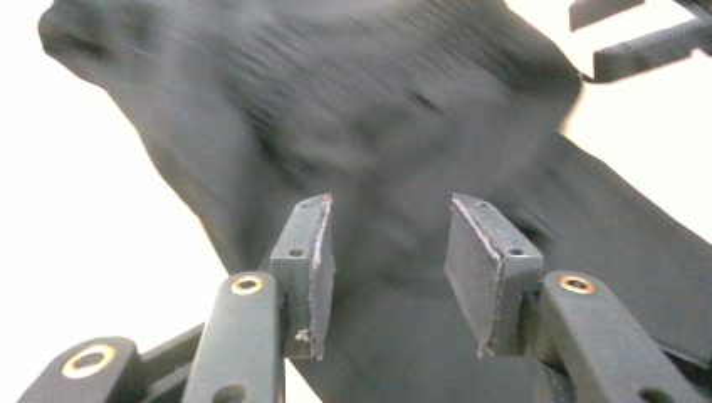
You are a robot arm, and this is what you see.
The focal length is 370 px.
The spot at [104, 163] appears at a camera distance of 18.9 centimetres.
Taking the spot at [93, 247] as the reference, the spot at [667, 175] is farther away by 7.4 centimetres.
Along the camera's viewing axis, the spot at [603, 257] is 20.6 centimetres out.
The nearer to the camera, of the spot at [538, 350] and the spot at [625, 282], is the spot at [538, 350].
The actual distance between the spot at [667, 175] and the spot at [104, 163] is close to 33.8 centimetres.
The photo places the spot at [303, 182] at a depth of 20.2 centimetres.
